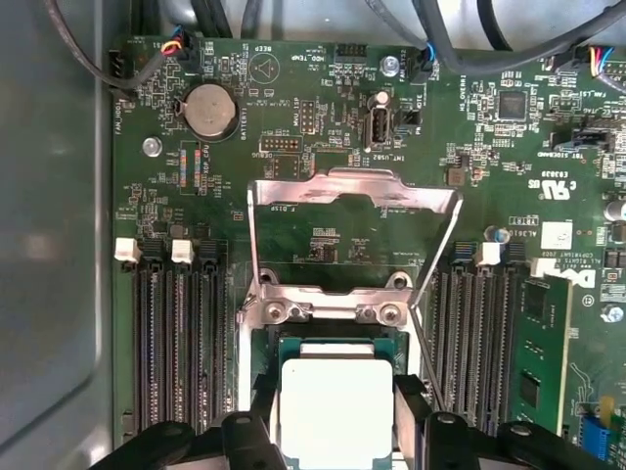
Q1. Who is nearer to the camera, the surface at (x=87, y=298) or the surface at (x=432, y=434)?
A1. the surface at (x=432, y=434)

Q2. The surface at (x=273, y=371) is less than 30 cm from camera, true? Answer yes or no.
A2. yes

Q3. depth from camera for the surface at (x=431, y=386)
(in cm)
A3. 16.6 cm

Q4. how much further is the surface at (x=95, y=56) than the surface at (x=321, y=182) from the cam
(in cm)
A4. 3.8 cm

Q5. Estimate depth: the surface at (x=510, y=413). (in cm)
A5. 16.3 cm

